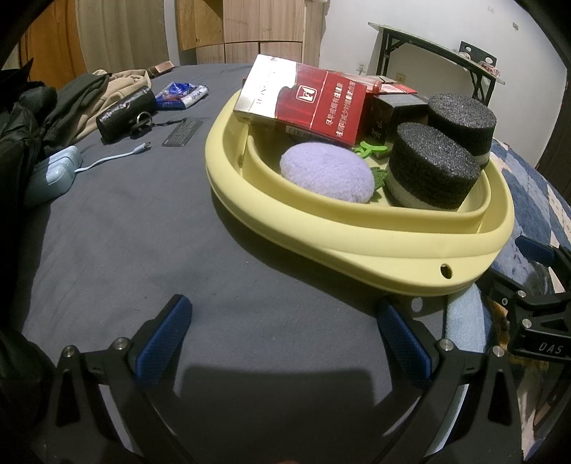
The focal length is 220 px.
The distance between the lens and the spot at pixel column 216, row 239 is 0.125 metres.
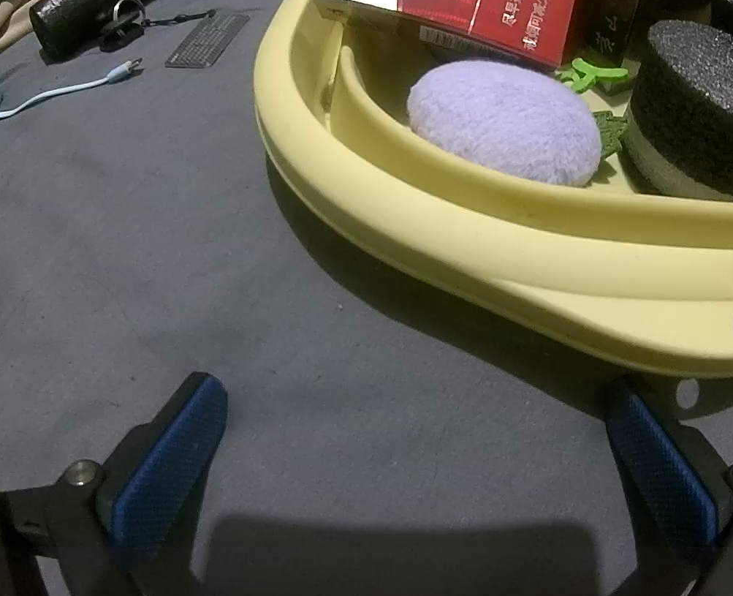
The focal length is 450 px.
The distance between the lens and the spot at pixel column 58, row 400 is 0.112 metres.
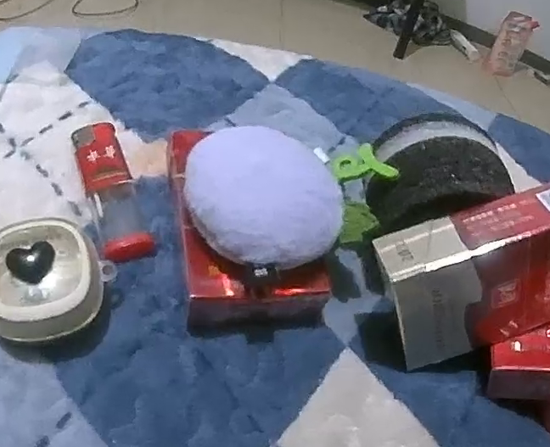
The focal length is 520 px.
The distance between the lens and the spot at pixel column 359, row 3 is 1.946 metres.
